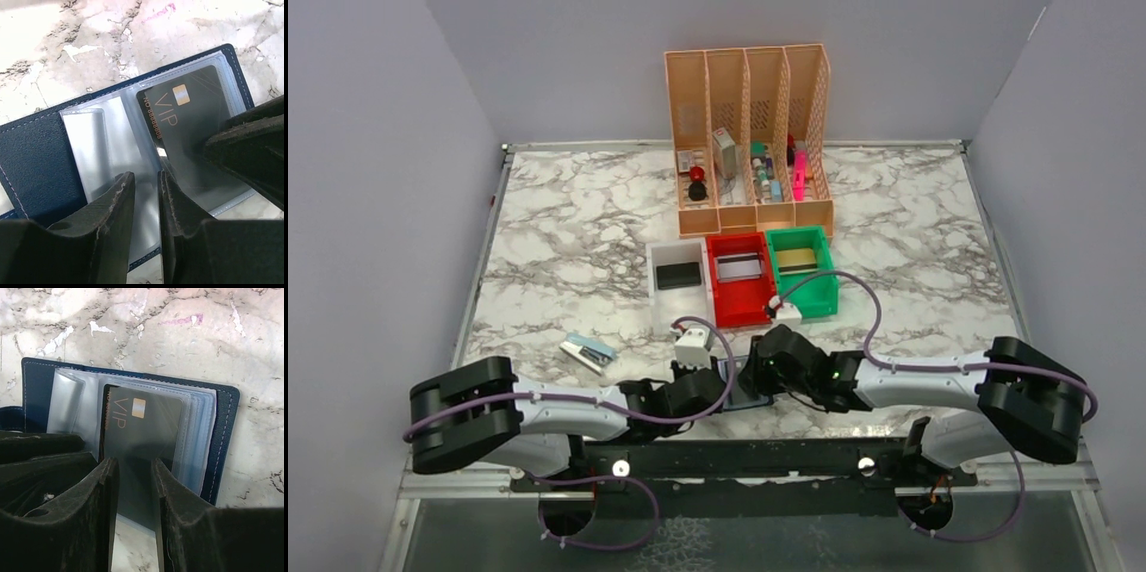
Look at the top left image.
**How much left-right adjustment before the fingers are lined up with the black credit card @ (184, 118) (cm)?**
right by 2.3 centimetres

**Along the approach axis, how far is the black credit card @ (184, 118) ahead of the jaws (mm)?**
approximately 35 millimetres

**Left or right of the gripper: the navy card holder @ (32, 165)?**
left

